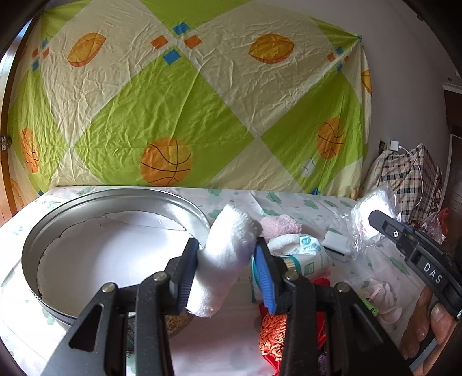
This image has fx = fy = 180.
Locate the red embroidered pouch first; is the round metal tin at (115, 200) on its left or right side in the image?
Left.
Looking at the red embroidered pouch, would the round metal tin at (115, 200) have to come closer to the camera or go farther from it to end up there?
Closer.
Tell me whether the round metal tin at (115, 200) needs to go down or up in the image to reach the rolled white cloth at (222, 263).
Down.
